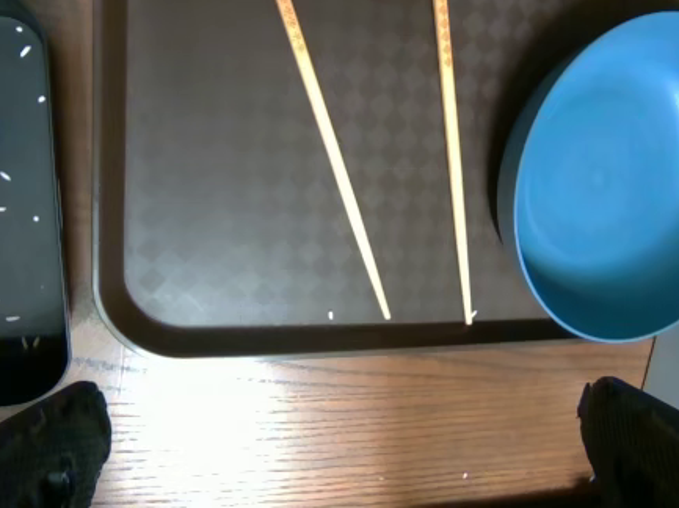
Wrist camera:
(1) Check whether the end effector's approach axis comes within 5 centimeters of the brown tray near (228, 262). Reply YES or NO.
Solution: NO
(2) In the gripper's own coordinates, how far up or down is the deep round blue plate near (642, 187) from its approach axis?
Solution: Down: 6.2 centimeters
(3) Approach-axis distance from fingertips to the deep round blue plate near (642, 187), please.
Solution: Roughly 26.7 centimeters
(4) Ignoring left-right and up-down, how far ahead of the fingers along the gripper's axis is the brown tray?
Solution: Roughly 17.8 centimeters
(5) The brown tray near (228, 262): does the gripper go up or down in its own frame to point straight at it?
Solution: Down
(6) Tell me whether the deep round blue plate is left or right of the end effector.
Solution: Right
